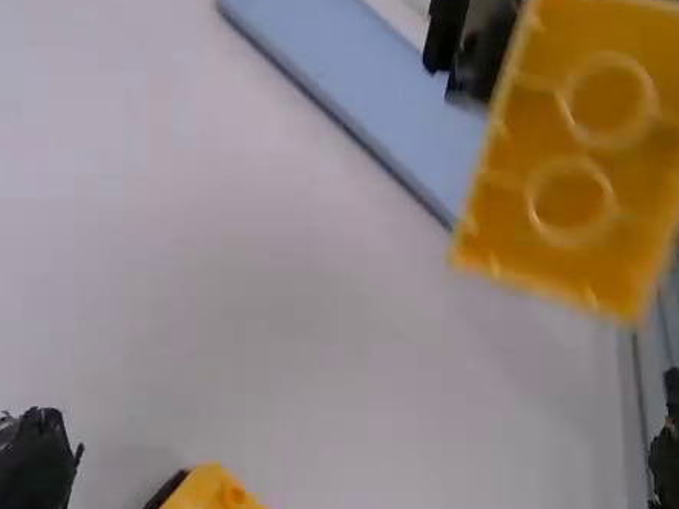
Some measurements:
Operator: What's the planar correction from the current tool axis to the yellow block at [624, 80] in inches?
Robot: 1.5 in to the right and 2.1 in up
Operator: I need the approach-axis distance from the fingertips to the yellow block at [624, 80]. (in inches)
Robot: 0.7 in
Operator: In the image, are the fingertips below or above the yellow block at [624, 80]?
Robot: below
